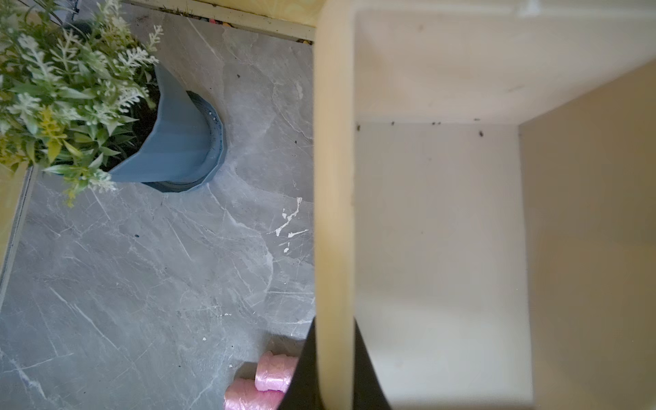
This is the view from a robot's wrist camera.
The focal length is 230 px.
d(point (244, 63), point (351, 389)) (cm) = 38.5
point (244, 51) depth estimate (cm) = 33.8
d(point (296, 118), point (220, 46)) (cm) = 14.9
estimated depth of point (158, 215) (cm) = 32.2
